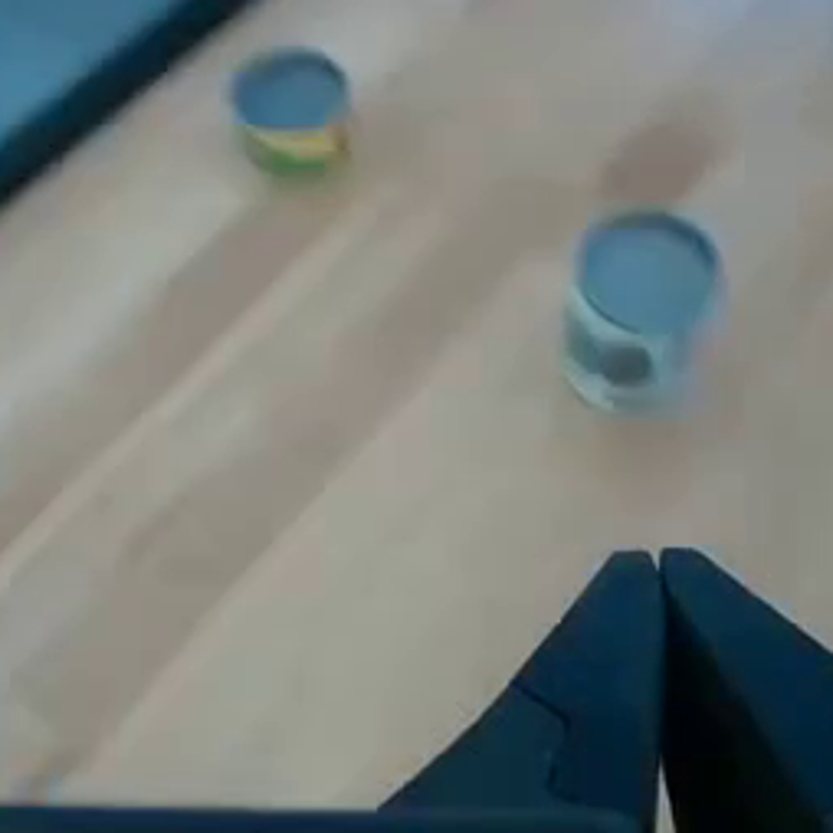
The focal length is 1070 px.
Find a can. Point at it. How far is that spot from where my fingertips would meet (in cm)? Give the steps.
Where the fingertips would meet: pixel (642, 597), depth ≈ 11.0 cm
Can: pixel (647, 286), depth ≈ 47.3 cm
Ahead = object depth − fingertip depth = 47.3 − 11.0 = 36.3 cm
Right of the fingertips ≈ 3.6 cm
Down from the fingertips ≈ -7.4 cm
Distance = √(ahead² + right² + down²) = √(36.3² + 3.6² + (-7.4)²) = 37.2 cm
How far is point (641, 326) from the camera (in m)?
0.463
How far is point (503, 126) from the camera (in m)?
0.614
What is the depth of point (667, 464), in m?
0.519
